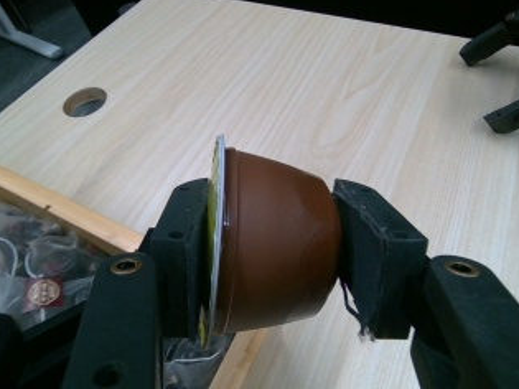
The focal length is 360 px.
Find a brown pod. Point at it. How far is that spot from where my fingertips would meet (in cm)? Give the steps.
Where the fingertips would meet: pixel (271, 215), depth ≈ 11.4 cm
Brown pod: pixel (274, 241), depth ≈ 8.3 cm
Ahead = object depth − fingertip depth = 8.3 − 11.4 = -3.1 cm
Right of the fingertips ≈ -0.2 cm
Down from the fingertips ≈ 0.4 cm
Total distance = √(ahead² + right² + down²) = √((-3.1)² + (-0.2)² + 0.4²) = 3.1 cm
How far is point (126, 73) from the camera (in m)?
0.423
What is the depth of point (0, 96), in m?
1.674
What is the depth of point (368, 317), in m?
0.079
